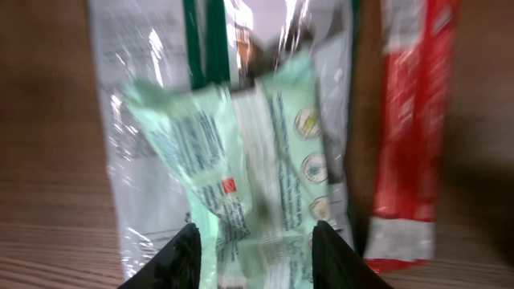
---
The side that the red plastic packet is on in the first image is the right.
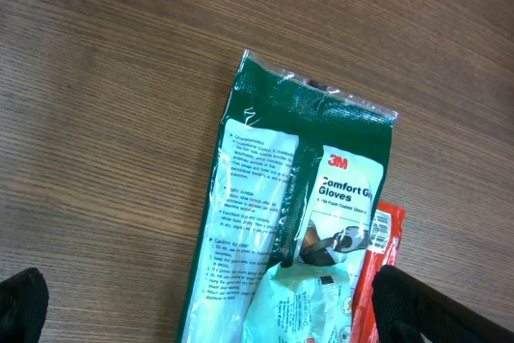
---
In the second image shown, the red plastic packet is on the right.
